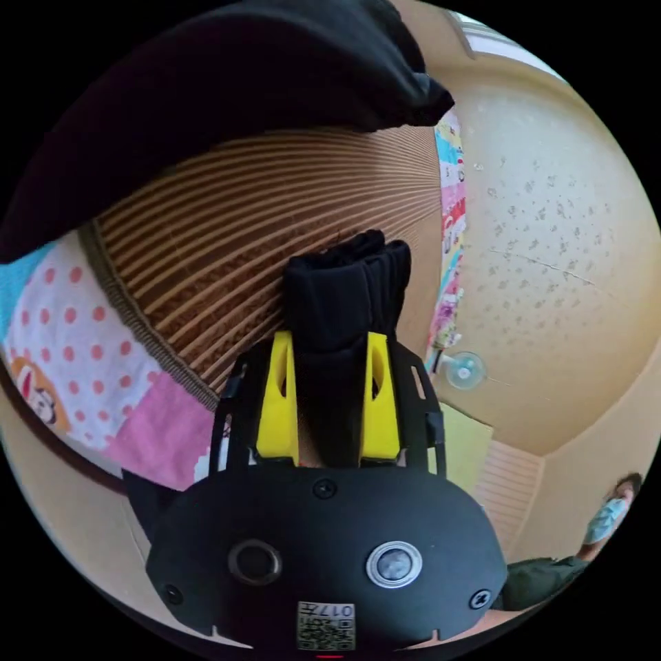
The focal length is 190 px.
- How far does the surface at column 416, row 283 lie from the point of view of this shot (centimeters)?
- 52.3 centimeters
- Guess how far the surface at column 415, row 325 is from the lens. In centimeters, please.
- 65.8 centimeters
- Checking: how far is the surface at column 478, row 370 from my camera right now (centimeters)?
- 147.5 centimeters
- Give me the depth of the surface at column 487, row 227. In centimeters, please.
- 96.4 centimeters
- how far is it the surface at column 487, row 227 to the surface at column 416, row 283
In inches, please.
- 44.0 inches
